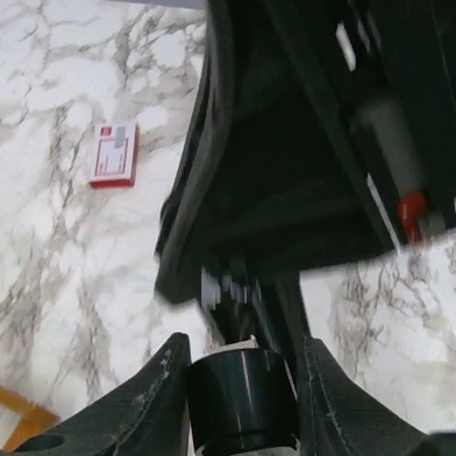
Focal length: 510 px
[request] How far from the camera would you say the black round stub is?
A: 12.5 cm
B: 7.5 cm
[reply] A
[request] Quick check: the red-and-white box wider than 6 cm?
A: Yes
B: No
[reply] B
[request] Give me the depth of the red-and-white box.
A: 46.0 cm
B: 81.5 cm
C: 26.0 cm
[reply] A
